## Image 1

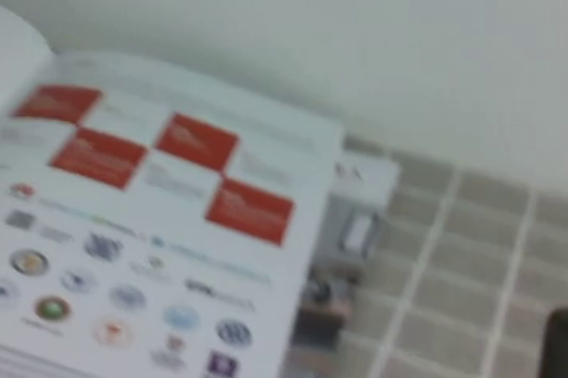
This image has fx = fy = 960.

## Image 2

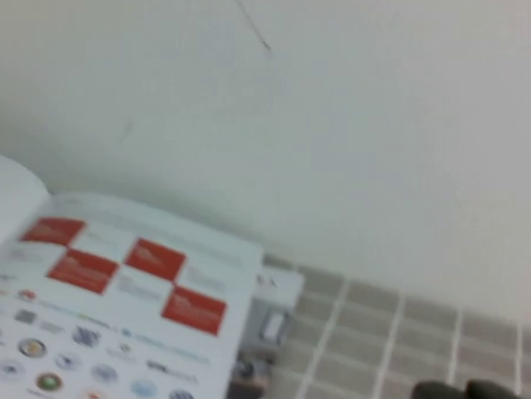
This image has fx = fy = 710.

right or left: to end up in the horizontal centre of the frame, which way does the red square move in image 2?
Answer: right
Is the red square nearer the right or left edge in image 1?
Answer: left
